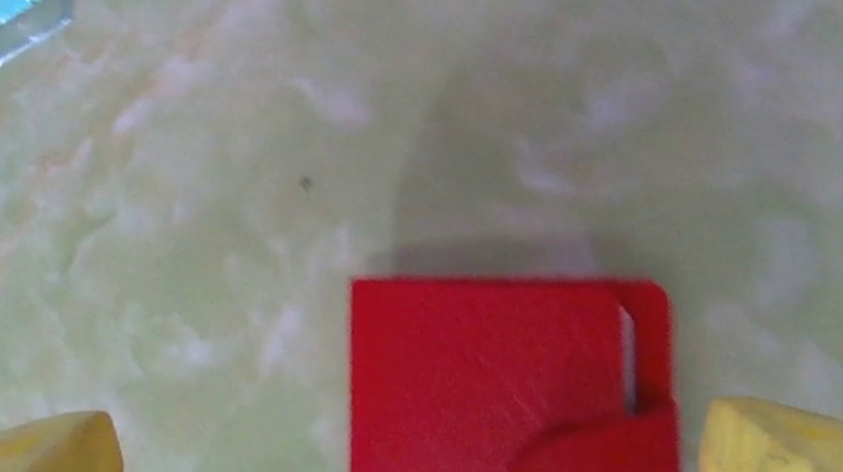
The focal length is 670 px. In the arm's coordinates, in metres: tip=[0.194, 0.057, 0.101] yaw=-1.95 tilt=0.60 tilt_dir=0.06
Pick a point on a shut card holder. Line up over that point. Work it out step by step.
Shut card holder: at (504, 425)
Going straight down, the gripper lands at: (494, 352)
Gap right in the picture: about 0.002 m
Gap up in the picture: about -0.018 m
Picture right, in the arm's axes = (cos(yaw), sin(yaw)) = (cos(-1.95), sin(-1.95)) = (-0.370, -0.929)
Picture up, in the arm's axes = (-sin(yaw), cos(yaw)) = (0.929, -0.370)
Move = gap right * picture right + gap up * picture up = 0.002 * (-0.370, -0.929) + (-0.018) * (0.929, -0.370) = (-0.017, 0.005) m
New position = tip + move = (0.194, 0.057) + (-0.017, 0.005) = (0.177, 0.062) m
Distance to move = sqrt((-0.017)^2 + 0.005^2) = 0.018 m
Already lined up (within 0.02 m)? 0.018 < 0.02, so yes
